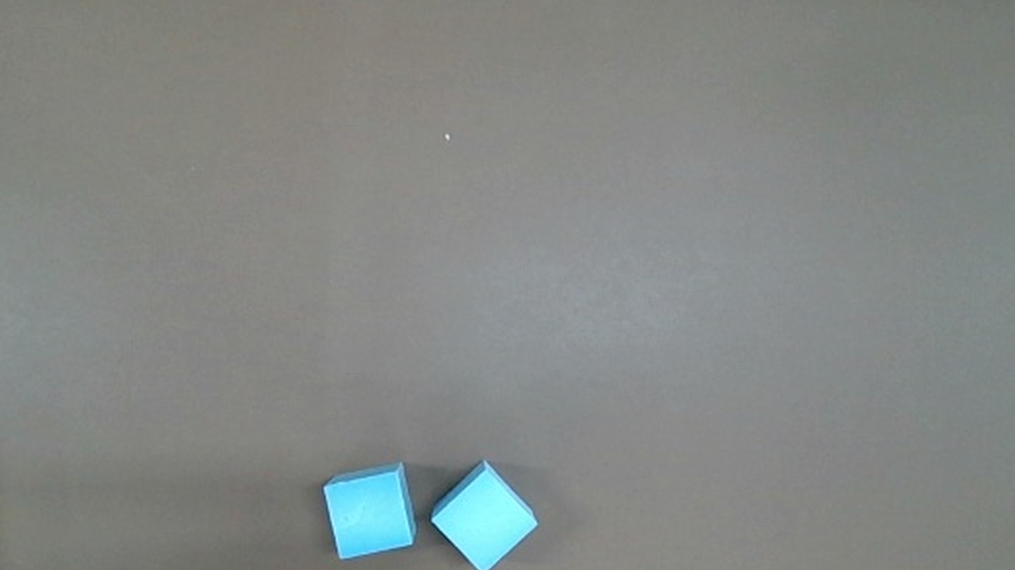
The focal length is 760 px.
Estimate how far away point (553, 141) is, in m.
0.642
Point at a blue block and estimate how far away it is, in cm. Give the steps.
Position in the image: (481, 518)
Edge pixels: (457, 489), (511, 548)
Apparent span = √((511 − 457)² + (548 − 489)²) = 80 px
Actual span ≈ 6.4 cm
Depth = focal length × actual span ÷ apparent span = 760 × 6.4 ÷ 80 = 60.8 cm
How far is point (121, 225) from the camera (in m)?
0.645
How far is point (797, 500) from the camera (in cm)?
65.0
